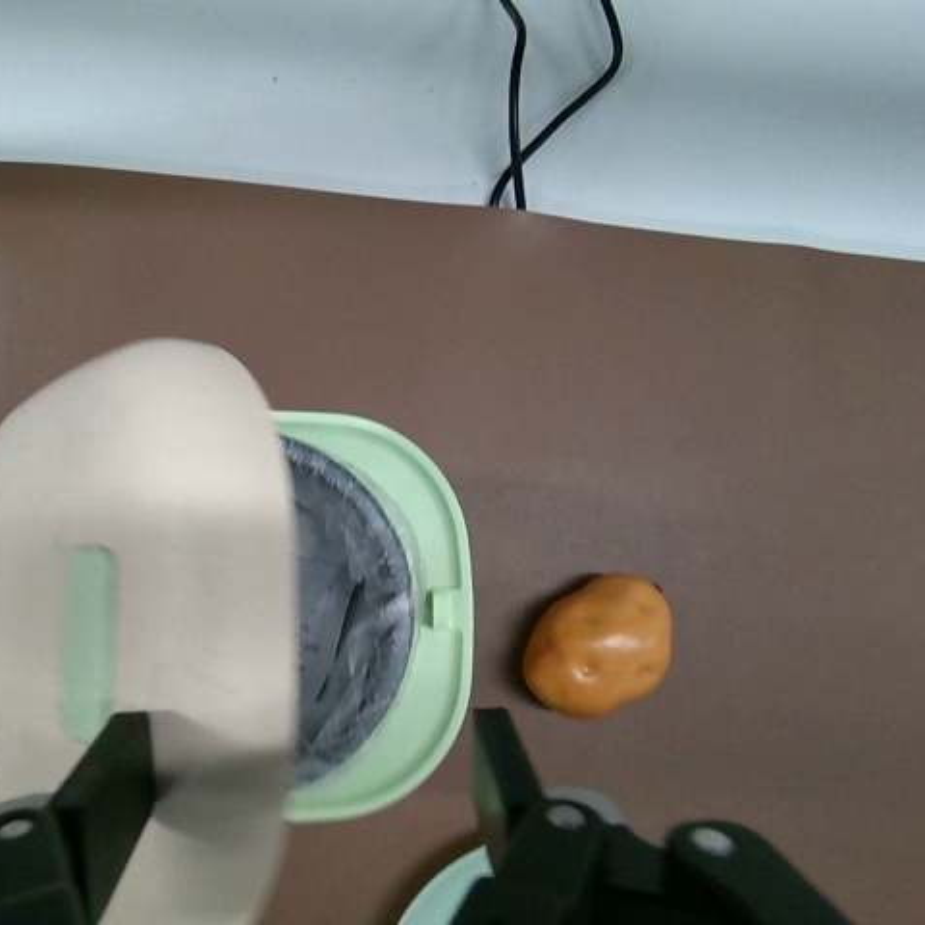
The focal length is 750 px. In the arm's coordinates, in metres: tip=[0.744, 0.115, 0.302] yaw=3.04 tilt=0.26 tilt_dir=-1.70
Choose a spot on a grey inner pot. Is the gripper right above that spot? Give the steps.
Grey inner pot: pixel (351, 615)
Where the gripper would land: (318, 718)
Gap right in the image: about 0.005 m
Gap up in the image: about 0.013 m
Image right, in the arm's axes = (cos(yaw), sin(yaw)) = (cos(3.04), sin(3.04)) = (-0.995, 0.101)
Image up, in the arm's axes = (-sin(yaw), cos(yaw)) = (-0.101, -0.995)
Move = gap right * image right + gap up * image up = 0.005 * (-0.995, 0.101) + 0.013 * (-0.101, -0.995) = (-0.006, -0.012) m
New position = tip + move = (0.744, 0.115) + (-0.006, -0.012) = (0.738, 0.103) m
Distance to move = sqrt((-0.006)^2 + (-0.012)^2) = 0.013 m
Lined up (within 0.02 m)? 0.013 < 0.02, so yes
